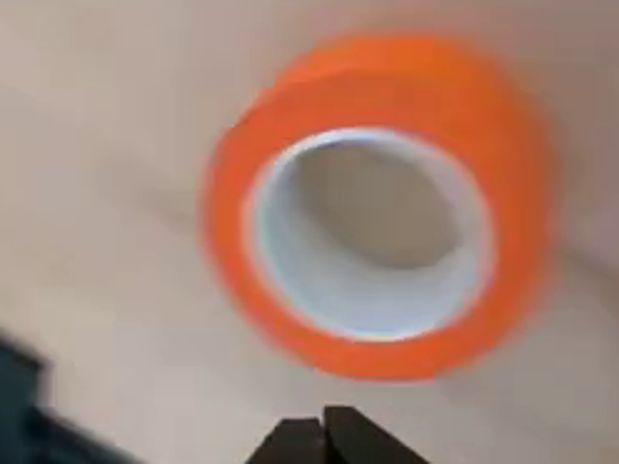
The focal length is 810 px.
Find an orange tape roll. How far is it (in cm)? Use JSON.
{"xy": [398, 96], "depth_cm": 12.8}
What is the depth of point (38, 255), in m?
0.208
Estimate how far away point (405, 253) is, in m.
0.170
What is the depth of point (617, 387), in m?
0.169
